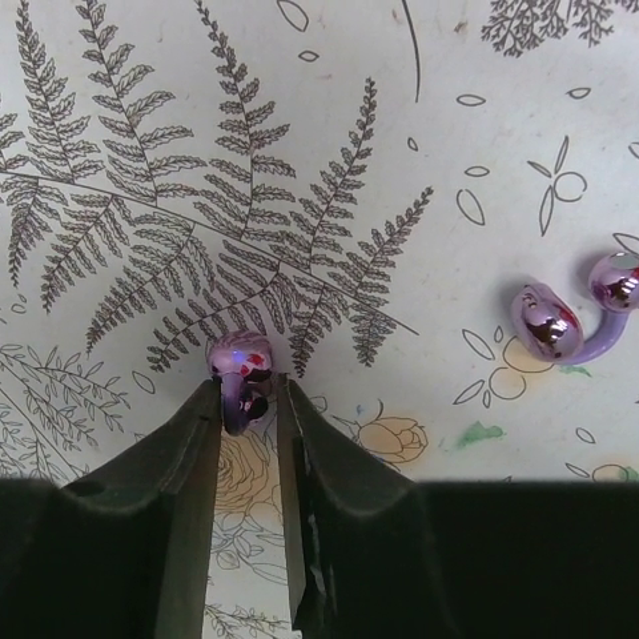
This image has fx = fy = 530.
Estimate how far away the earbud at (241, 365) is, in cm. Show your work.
True span ≈ 2.6 cm
Endpoints: (233, 332), (255, 420)
Span in pixels = √((255 - 233)² + (420 - 332)²) = 91 px
Depth = focal length · true span / span in pixels = 530 · 2.6 / 91 = 15.1 cm
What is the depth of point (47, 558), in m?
0.03
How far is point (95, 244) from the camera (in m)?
0.15
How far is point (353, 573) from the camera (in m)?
0.05
